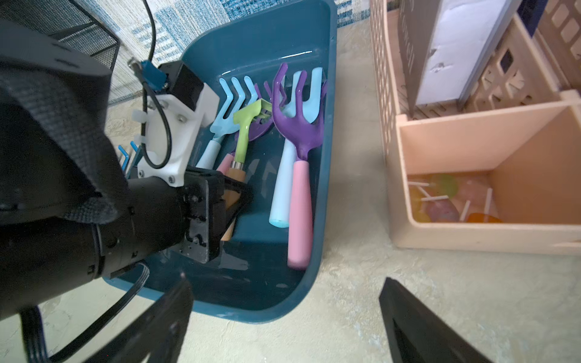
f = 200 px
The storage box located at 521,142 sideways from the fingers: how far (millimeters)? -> 159 mm to the right
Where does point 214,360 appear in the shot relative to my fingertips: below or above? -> below
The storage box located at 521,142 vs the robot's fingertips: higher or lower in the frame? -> higher
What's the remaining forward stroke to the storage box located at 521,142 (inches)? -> 2.9 in
